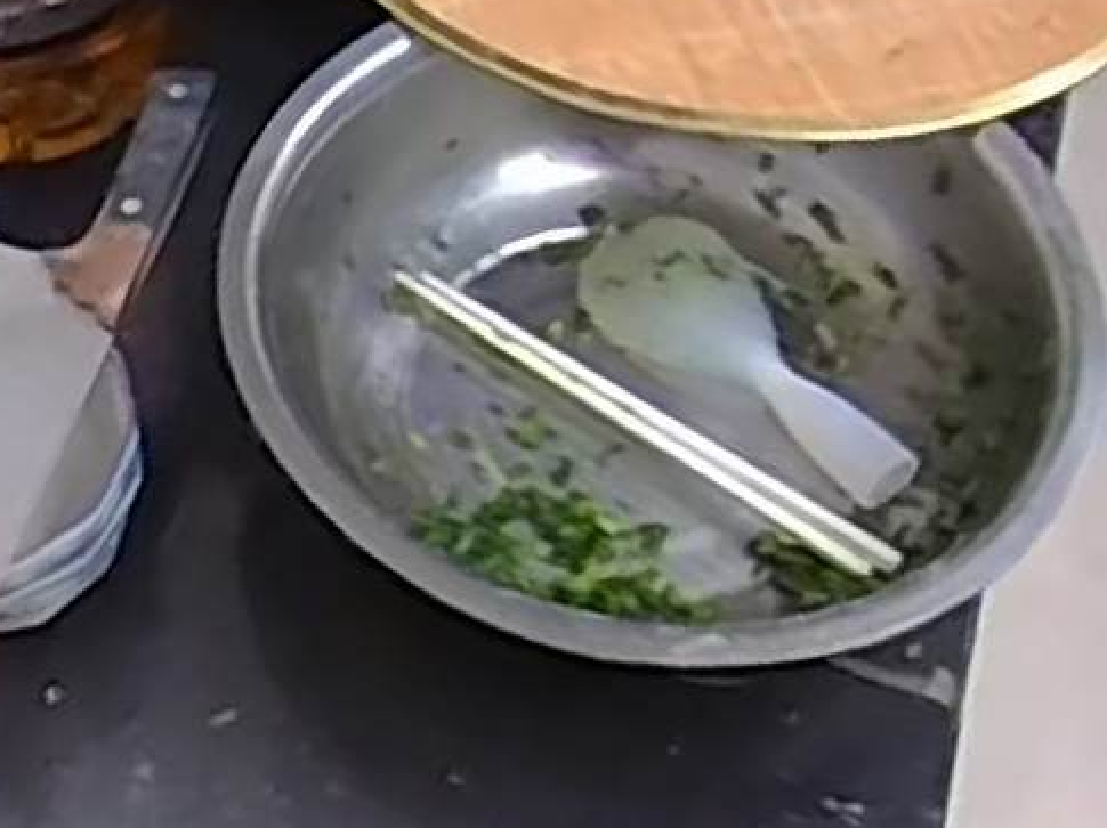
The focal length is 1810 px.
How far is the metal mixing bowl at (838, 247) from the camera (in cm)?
74.7
